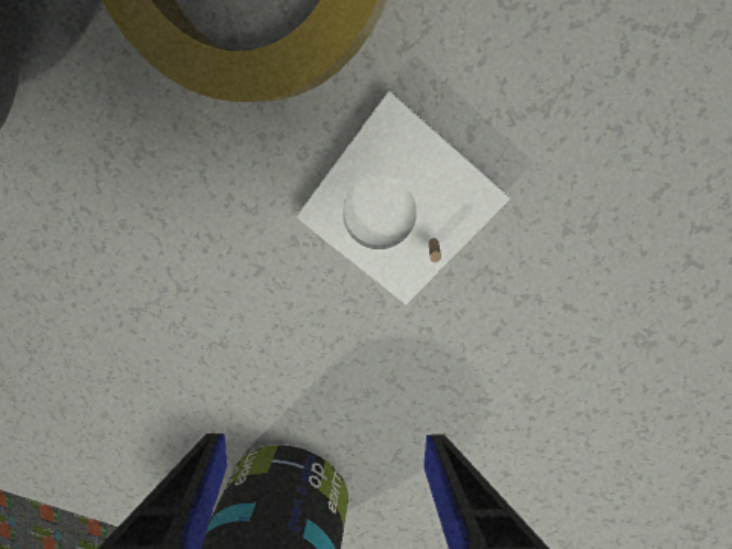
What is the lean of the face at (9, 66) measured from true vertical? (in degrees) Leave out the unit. 23
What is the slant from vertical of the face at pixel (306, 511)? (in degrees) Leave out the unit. 0
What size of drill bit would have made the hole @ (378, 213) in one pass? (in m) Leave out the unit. 0.031
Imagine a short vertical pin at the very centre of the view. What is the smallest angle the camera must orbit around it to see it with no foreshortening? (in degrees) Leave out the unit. 69
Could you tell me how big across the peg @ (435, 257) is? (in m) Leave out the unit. 0.004
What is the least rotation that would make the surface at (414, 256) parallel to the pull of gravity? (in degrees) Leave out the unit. 90
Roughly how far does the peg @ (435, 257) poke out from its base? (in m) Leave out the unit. 0.018
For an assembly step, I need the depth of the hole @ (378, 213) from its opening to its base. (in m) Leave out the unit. 0.006
